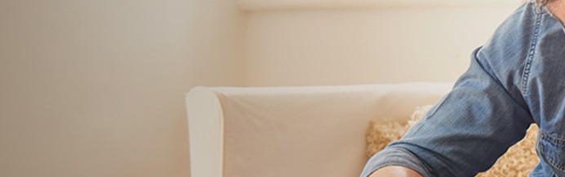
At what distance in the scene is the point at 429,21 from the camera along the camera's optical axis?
2.70 m

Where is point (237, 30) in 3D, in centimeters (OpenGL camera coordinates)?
(-13, 17, -301)

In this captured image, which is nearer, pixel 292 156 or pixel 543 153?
pixel 543 153

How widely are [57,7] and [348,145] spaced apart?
1127 millimetres

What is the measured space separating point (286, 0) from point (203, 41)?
267mm

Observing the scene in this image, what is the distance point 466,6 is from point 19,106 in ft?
3.85

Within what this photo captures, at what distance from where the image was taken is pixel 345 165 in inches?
69.2

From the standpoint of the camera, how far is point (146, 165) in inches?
110

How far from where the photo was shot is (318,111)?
5.72ft

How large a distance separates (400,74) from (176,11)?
2.14ft

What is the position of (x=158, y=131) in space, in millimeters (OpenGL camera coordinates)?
(-341, -120, -2814)

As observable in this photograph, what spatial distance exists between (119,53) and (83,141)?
0.25 meters

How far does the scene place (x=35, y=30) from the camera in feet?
8.43

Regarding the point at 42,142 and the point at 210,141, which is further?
the point at 42,142

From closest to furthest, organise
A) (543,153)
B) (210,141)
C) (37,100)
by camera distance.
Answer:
1. (543,153)
2. (210,141)
3. (37,100)

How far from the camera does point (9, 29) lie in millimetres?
2524

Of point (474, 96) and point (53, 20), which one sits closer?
point (474, 96)

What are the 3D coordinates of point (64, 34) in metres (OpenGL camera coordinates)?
(-0.55, 0.14, -2.62)

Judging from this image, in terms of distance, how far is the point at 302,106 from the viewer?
68.1 inches

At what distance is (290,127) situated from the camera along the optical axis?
171 cm

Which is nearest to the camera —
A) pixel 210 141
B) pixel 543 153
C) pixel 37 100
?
pixel 543 153

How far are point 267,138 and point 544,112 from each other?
0.49m

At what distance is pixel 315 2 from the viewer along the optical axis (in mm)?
2865
